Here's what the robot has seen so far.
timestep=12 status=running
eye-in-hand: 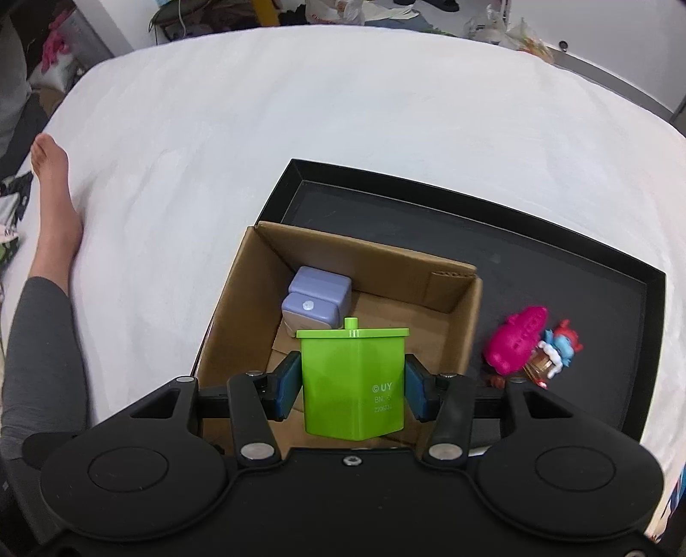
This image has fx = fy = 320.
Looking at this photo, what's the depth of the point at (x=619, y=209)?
around 281 millimetres
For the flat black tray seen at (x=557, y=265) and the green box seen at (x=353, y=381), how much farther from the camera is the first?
around 148 millimetres
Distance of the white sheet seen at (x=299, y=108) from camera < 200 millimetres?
no
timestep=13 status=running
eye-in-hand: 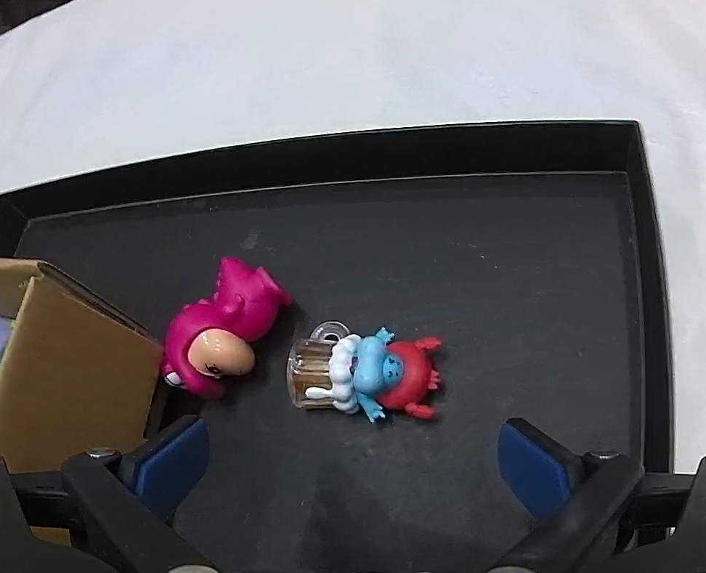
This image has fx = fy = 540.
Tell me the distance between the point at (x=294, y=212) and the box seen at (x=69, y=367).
around 143 millimetres
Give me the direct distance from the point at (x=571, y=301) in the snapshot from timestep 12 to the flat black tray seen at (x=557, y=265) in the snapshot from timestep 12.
around 39 millimetres
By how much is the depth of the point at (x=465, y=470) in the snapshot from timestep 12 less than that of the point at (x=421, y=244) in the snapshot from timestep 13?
198 millimetres
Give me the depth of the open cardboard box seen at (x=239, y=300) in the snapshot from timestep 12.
around 222 millimetres
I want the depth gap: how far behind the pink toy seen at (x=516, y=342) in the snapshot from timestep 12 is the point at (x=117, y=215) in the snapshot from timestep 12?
around 184 millimetres
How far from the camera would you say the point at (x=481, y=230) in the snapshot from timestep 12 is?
around 293 millimetres
